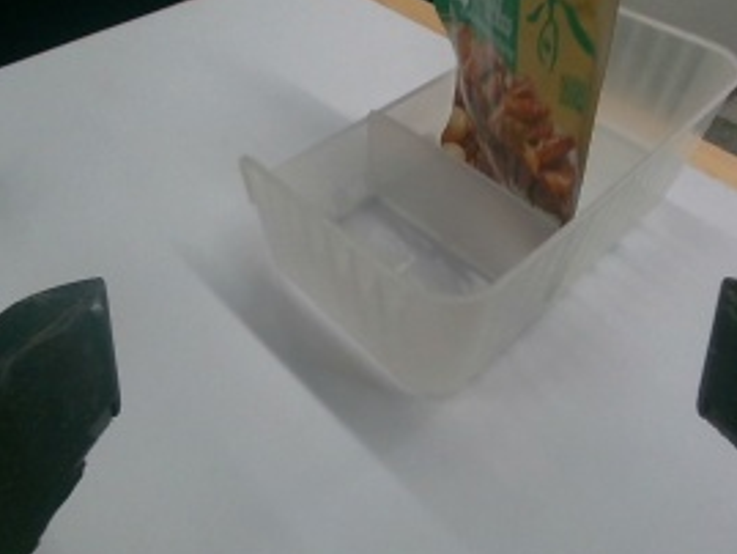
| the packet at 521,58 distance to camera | 25 centimetres |
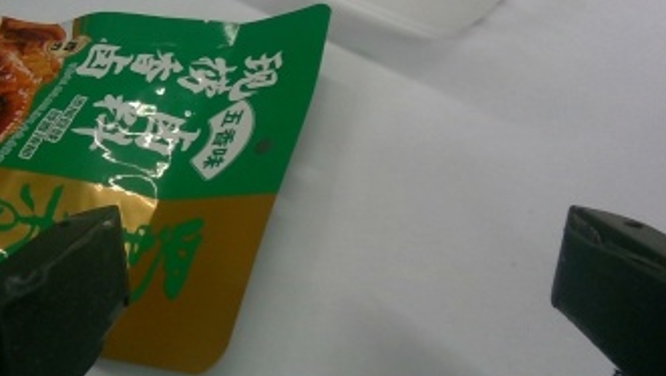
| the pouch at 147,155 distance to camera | 17 centimetres |
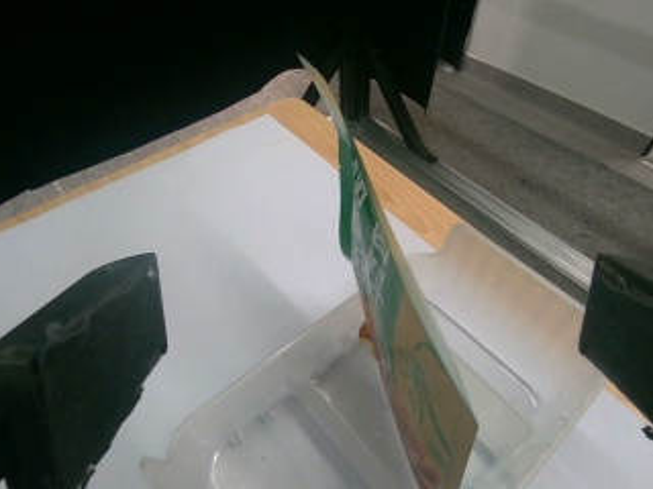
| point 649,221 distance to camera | 127 centimetres |
